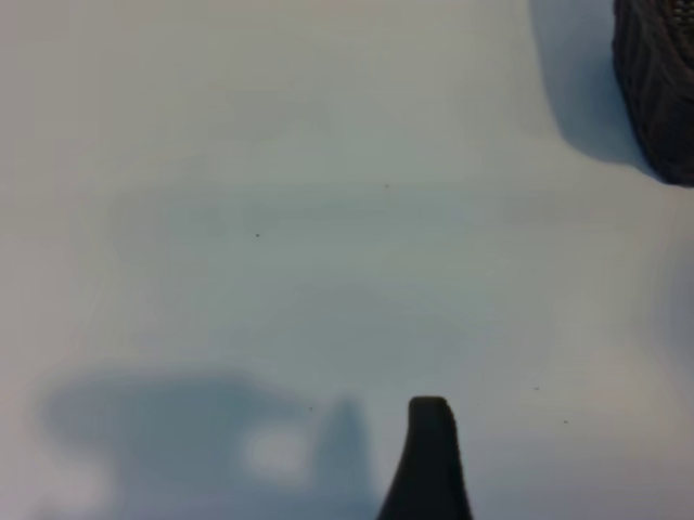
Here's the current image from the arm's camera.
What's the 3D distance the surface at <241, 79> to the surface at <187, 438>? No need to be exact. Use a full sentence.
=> Taking depth into account, the surface at <241, 79> and the surface at <187, 438> are 20 centimetres apart.
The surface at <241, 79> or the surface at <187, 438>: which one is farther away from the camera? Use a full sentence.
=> Between the surface at <241, 79> and the surface at <187, 438>, the more distant from the lens is the surface at <241, 79>.
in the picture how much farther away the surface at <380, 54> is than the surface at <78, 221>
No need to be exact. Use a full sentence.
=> The depth gap between the surface at <78, 221> and the farther surface at <380, 54> is 6 centimetres.
